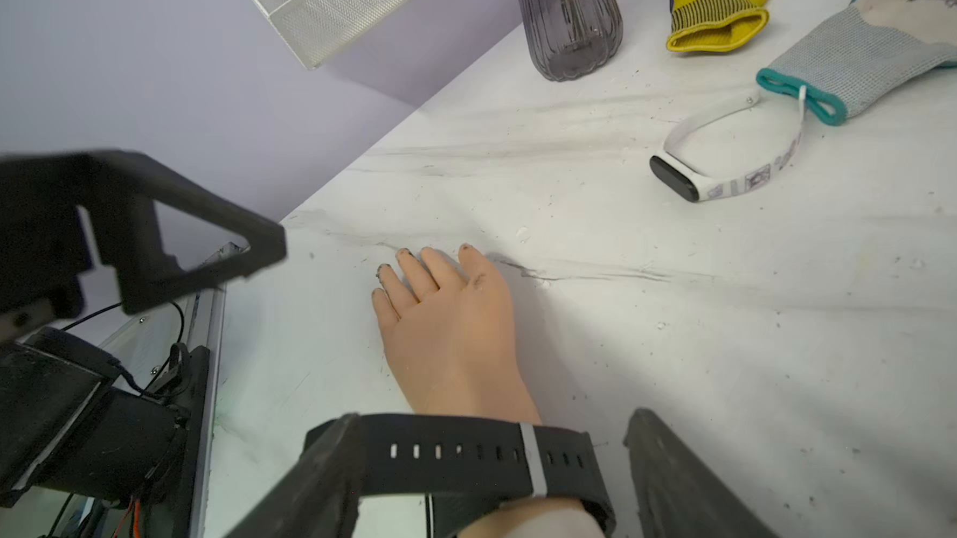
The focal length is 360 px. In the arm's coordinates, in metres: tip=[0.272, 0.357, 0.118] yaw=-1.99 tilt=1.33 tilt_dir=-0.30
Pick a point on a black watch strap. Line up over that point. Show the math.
Black watch strap: at (478, 463)
Spot straight below the gripper: (540, 475)
Error right in the image ≈ -0.016 m
Error up in the image ≈ 0.001 m
Image right, in the arm's axes = (cos(yaw), sin(yaw)) = (cos(-1.99), sin(-1.99)) = (-0.407, -0.913)
Image up, in the arm's axes = (-sin(yaw), cos(yaw)) = (0.913, -0.407)
Move = error right × image right + error up × image up = -0.016 × (-0.407, -0.913) + 0.001 × (0.913, -0.407) = (0.007, 0.014) m
Target = tip + move = (0.272, 0.357) + (0.007, 0.014) = (0.279, 0.371) m
Distance to move = √(0.007² + 0.014²) = 0.016 m
Lined up before the move (within 0.02 m)? 0.016 < 0.02, so yes
